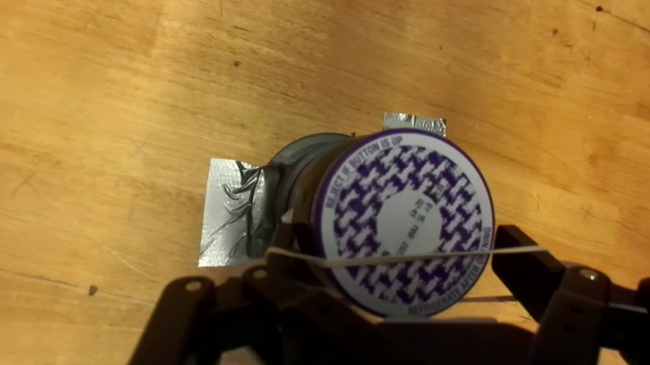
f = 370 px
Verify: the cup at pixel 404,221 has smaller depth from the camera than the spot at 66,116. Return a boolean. true
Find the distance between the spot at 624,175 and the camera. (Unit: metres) roughly 0.305 metres
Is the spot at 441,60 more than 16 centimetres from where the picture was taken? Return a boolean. true
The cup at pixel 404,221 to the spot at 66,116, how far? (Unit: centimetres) roughly 21.9 centimetres
